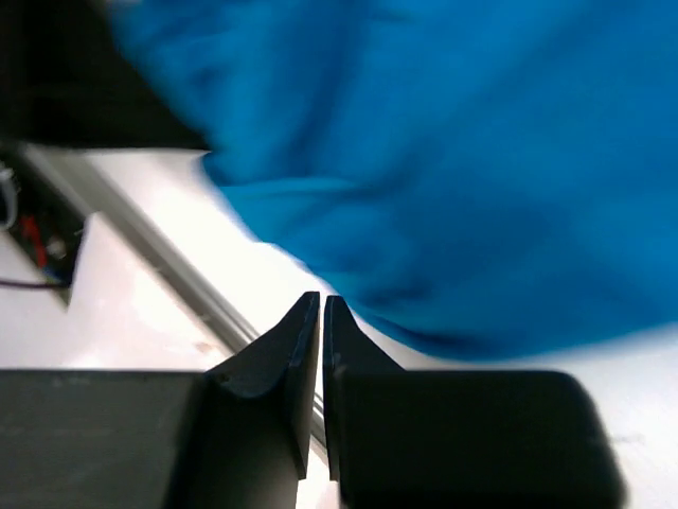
distance from camera to the blue shirt at pixel (445, 159): 18.1 cm.
the spot at pixel (476, 227) z distance from camera: 18.2 cm.
depth difference (the spot at pixel (503, 205) farther than the spot at pixel (263, 369)): 9.1 cm.
nearer the camera, the spot at pixel (155, 472) or the spot at pixel (634, 488): The spot at pixel (155, 472).
camera range to the spot at pixel (327, 285): 23.0 cm.
the spot at pixel (341, 417) depth from viewpoint: 4.2 cm.
distance between the spot at pixel (476, 227) and the blue shirt at pixel (445, 159): 3.3 cm.
